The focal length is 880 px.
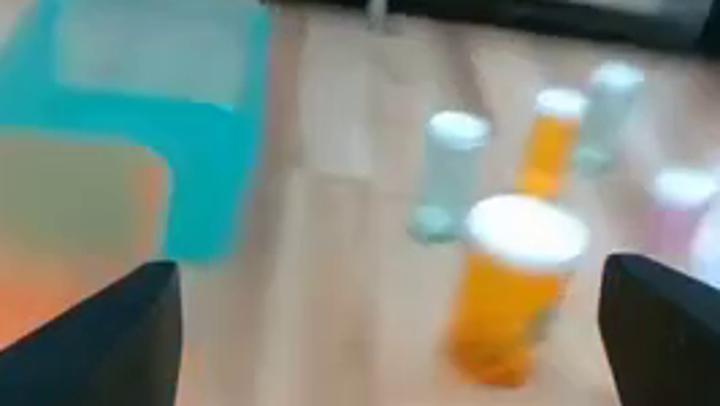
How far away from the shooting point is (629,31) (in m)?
0.792

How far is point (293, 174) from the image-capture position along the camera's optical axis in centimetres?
48.4

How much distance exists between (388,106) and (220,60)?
0.118m

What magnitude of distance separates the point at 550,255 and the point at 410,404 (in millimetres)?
81

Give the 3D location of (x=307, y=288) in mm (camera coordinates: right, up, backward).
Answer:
(-25, -38, -401)

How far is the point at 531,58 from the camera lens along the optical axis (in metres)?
0.714

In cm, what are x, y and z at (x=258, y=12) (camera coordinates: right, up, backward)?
(-6.0, 11.3, -50.8)

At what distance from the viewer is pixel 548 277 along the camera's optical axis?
0.339 metres

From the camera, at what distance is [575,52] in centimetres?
74.8

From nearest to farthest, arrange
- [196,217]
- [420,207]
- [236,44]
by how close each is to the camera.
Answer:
[196,217] → [420,207] → [236,44]

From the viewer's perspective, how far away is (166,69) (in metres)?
0.529

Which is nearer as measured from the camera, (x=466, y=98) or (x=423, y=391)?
(x=423, y=391)

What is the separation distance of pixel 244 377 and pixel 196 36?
24.9cm

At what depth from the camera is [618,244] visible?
0.483 meters

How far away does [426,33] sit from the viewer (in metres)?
0.715

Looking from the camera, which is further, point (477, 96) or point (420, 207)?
point (477, 96)

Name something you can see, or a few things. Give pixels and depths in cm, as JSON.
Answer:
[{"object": "orange bottle", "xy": [518, 285], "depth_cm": 34.0}]

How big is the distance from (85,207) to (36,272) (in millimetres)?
39
